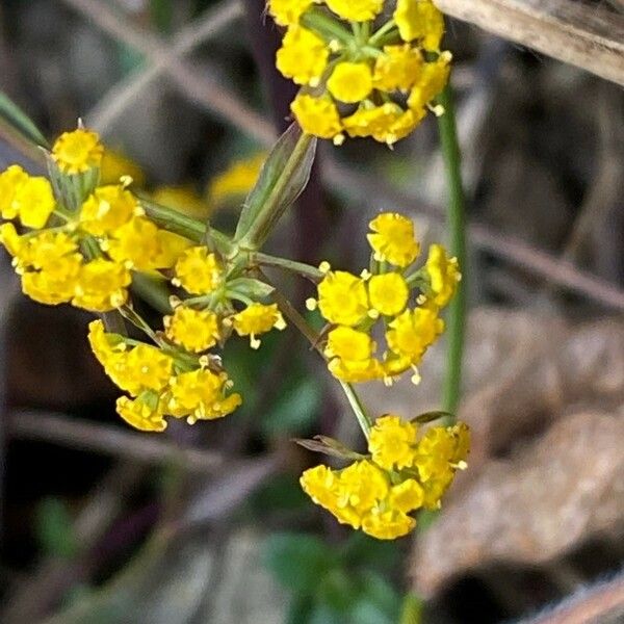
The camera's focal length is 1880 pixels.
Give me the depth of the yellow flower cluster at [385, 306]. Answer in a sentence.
Looking through the camera, the yellow flower cluster at [385, 306] is about 9.4 cm away.
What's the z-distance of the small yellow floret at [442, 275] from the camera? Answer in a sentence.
The small yellow floret at [442, 275] appears at a camera distance of 9.6 cm.
